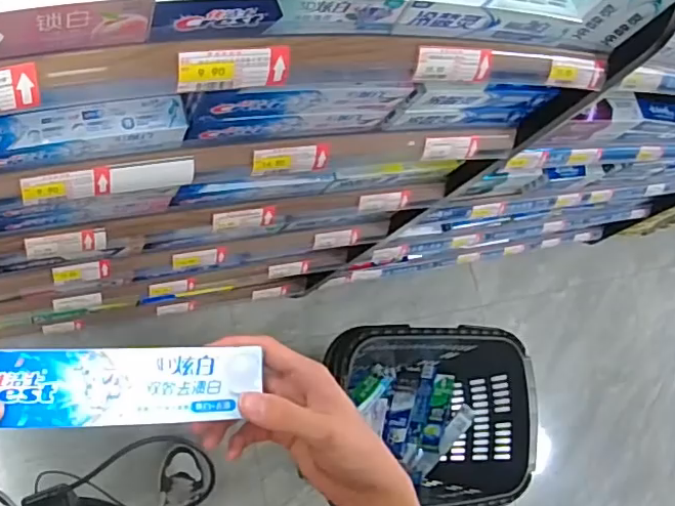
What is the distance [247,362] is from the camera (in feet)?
1.344

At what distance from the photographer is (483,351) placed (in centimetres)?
151.2

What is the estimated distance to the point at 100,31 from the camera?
413 millimetres

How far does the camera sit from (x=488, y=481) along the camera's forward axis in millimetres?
1402

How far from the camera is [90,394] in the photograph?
1.164 feet

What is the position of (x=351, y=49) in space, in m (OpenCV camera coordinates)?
(0.020, -0.186, 0.566)

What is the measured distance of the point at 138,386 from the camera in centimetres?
37.0

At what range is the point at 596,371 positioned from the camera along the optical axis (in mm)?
2053

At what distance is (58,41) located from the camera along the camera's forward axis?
15.87 inches

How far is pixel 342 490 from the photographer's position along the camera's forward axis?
17.16 inches
